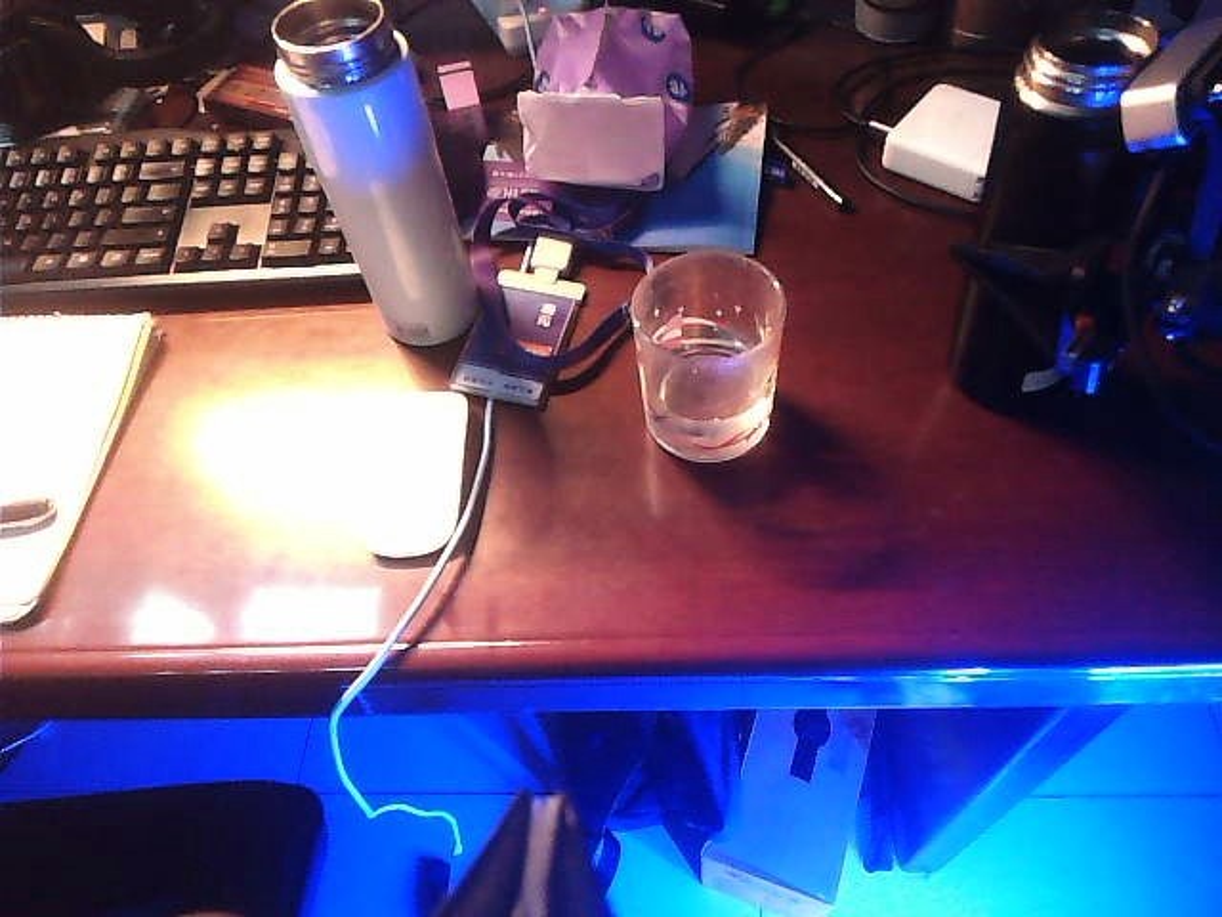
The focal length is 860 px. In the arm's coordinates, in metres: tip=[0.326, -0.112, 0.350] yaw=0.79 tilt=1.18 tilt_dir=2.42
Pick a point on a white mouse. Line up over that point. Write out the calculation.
White mouse: pixel (417, 495)
Spot straight below the gripper: below the picture
Error right in the picture ≈ -0.148 m
Error up in the picture ≈ 0.256 m
Picture right, in the arm's axes = (cos(yaw), sin(yaw)) = (cos(0.79), sin(0.79)) = (0.704, 0.710)
Picture up, in the arm's axes = (-sin(yaw), cos(yaw)) = (-0.710, 0.704)
Move = error right · picture right + error up · picture up = -0.148 · (0.704, 0.710) + 0.256 · (-0.710, 0.704) = (-0.286, 0.075) m
Target = tip + move = (0.326, -0.112) + (-0.286, 0.075) = (0.040, -0.037) m
Distance to move = √((-0.286)² + 0.075²) = 0.296 m
Already lined up (within 0.02 m)? 0.296 ≥ 0.02, so no
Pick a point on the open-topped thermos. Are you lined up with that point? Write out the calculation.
Open-topped thermos: pixel (1043, 169)
Spot straight below the gripper: below the picture
Error right in the picture ≈ 0.168 m
Error up in the picture ≈ 0.308 m
Picture right, in the arm's axes = (cos(yaw), sin(yaw)) = (cos(0.79), sin(0.79)) = (0.704, 0.710)
Picture up, in the arm's axes = (-sin(yaw), cos(yaw)) = (-0.710, 0.704)
Move = error right · picture right + error up · picture up = 0.168 · (0.704, 0.710) + 0.308 · (-0.710, 0.704) = (-0.100, 0.336) m
Target = tip + move = (0.326, -0.112) + (-0.100, 0.336) = (0.226, 0.224) m
Distance to move = √((-0.100)² + 0.336²) = 0.351 m
Lined up (within 0.02 m)? 0.351 ≥ 0.02, so no
